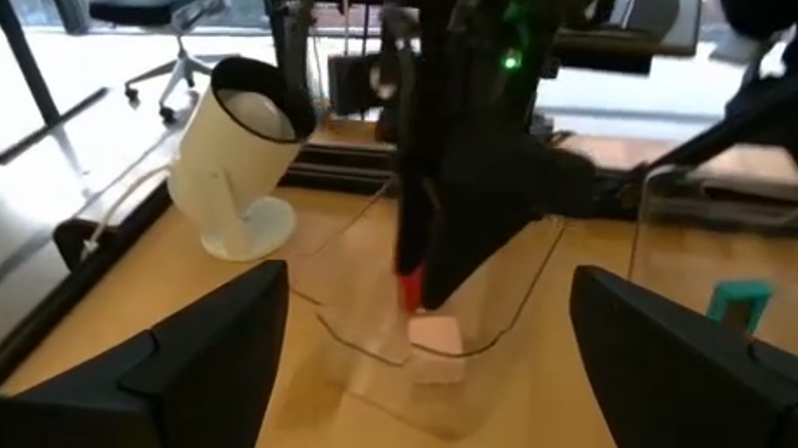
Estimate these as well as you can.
Going 16 cm along the direction the fingers point: short of the small white plug-in charger block near (436, 365) still? Answer in JSON.
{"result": true}
From the jaws, how far left or right is the small white plug-in charger block near (436, 365) in centimetres? Answer in JSON. Use signs: + is left.
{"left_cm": -3.9}
Determine, in the wrist camera frame, whether the TCP must shift up or down to point straight at the small white plug-in charger block near (436, 365). Answer in JSON.
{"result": "down"}
